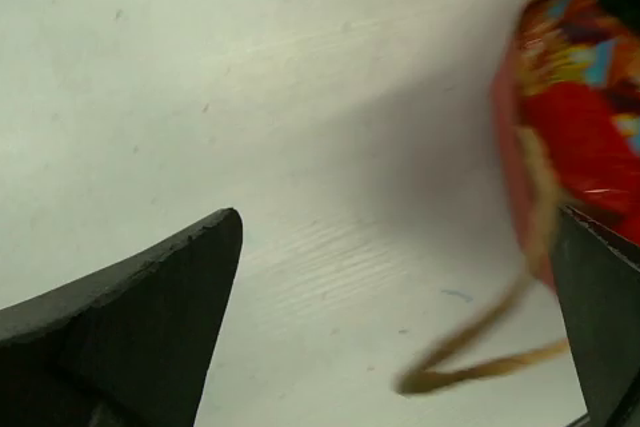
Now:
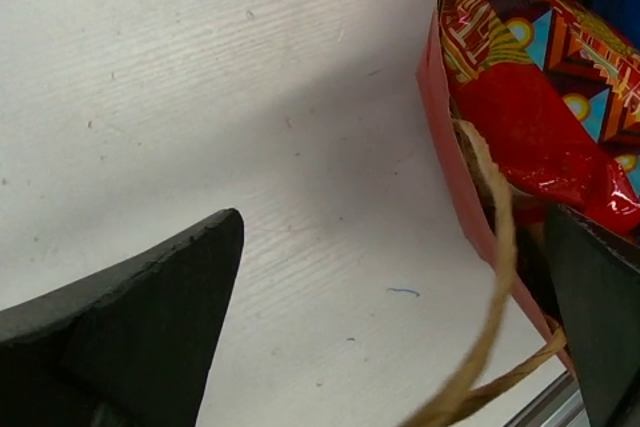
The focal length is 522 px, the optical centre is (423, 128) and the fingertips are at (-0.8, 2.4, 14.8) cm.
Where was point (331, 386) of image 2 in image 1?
[381, 372]
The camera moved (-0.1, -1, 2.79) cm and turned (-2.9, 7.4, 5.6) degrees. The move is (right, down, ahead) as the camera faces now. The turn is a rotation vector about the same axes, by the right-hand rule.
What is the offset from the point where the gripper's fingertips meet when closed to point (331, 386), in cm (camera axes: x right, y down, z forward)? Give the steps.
Match in image 1: (381, 372)
Lens distortion: small
With the camera's turn undone = (381, 372) rotated by (2.9, -7.4, -5.6) degrees = (337, 350)
Shift in y = 350 − 386 = -36 px
Pixels from centre = 350 − 128 = 222 px
Depth = (focal length × move down − pixels from centre × move ahead) ÷ shift = (522 × (-1) − 222 × 2.79) ÷ (-36) = (-522 − 619.38) ÷ (-36) = -1141.38 ÷ (-36) = 31.7 cm
Right of the camera ≈ -5.7 cm
Down from the camera ≈ 15.8 cm
Offset = (right, down, depth) − fingertips = (-5.7, 15.8, 31.7) − (-0.8, 2.4, 14.8) = (-4.9, 13.4, 16.9) cm
Would closing now pinch that exact spot? no
